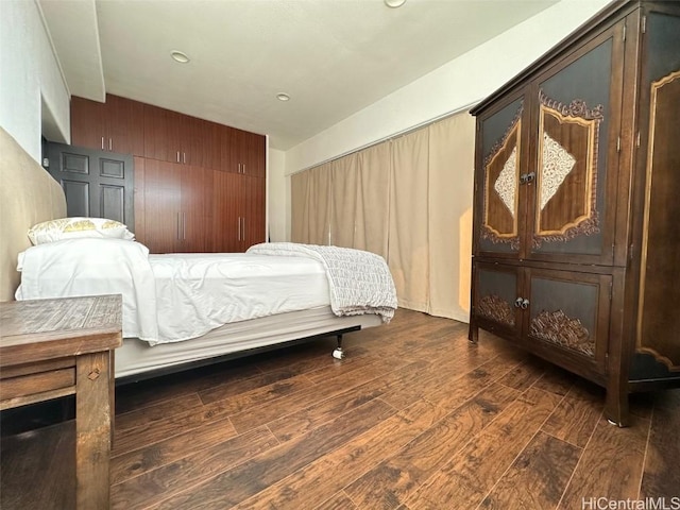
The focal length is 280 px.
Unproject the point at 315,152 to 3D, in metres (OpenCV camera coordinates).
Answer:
(-0.42, -1.71, 4.63)

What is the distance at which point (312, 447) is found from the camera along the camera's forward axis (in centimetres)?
103

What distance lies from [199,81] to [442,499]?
3.97 meters

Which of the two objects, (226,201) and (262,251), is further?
(226,201)

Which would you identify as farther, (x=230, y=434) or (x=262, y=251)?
(x=262, y=251)

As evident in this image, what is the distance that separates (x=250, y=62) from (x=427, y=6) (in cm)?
170

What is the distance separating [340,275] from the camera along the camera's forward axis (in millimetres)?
1776

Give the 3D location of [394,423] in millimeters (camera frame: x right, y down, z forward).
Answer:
(232, 716, 1177)

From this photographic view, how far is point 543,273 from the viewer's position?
151 cm

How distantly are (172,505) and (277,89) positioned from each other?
3646 millimetres

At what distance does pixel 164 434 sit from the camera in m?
1.10

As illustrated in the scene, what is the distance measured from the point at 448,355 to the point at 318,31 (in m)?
2.79

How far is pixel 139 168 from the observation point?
3586 millimetres

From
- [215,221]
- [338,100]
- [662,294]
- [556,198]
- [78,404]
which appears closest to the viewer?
[78,404]

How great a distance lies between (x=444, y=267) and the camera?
2.93m

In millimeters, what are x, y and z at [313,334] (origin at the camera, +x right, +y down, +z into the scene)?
(-164, 500, 1750)

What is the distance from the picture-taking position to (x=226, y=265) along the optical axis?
56.5 inches

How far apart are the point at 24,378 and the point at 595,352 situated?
1.92 m

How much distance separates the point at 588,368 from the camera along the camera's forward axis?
1281mm

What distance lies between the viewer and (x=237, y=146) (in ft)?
14.3

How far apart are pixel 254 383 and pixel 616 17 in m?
2.41

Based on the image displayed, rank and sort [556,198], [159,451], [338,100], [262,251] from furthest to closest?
[338,100] → [262,251] → [556,198] → [159,451]

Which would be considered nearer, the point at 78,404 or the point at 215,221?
the point at 78,404
